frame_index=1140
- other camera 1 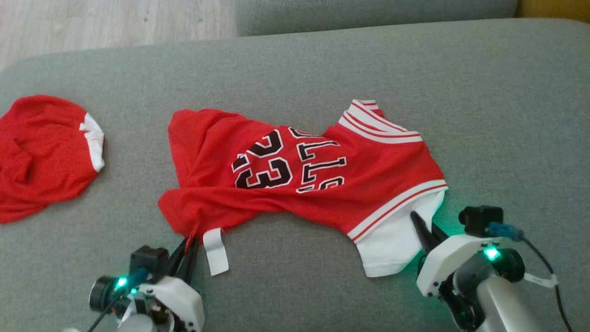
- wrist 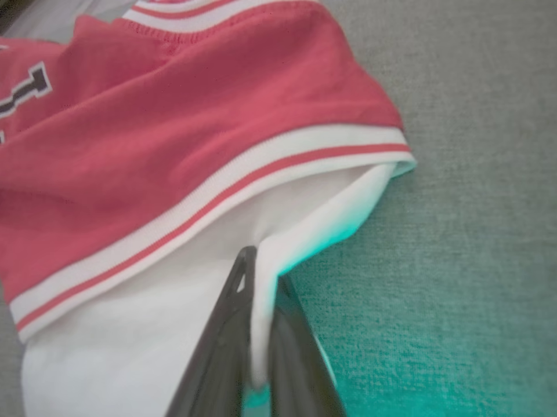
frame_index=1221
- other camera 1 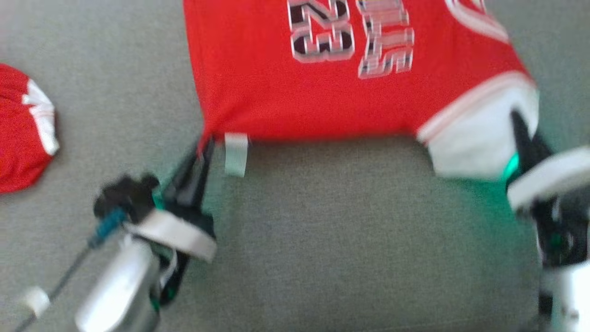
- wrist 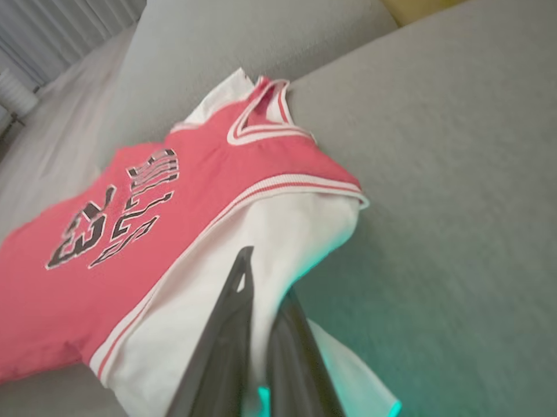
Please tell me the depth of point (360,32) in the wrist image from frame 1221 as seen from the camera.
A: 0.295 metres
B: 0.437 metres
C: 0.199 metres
B
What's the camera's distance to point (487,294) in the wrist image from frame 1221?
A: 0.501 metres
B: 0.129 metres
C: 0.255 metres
B
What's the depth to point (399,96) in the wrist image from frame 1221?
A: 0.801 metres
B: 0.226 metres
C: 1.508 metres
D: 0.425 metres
B
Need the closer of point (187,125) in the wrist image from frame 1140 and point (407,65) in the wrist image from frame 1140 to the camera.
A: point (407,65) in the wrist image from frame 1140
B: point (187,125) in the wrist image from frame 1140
B
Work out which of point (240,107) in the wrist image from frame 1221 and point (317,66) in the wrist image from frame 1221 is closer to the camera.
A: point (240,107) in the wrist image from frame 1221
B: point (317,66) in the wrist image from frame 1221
A
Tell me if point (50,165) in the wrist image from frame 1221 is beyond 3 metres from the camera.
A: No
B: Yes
A
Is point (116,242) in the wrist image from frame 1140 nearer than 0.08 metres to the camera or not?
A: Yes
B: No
B
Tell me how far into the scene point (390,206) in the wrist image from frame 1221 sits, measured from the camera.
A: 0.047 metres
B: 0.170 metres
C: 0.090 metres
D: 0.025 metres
B
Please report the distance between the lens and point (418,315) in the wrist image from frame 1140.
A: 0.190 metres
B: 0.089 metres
B
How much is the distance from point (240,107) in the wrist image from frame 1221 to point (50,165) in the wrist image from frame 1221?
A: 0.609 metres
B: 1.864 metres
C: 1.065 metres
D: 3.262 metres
B
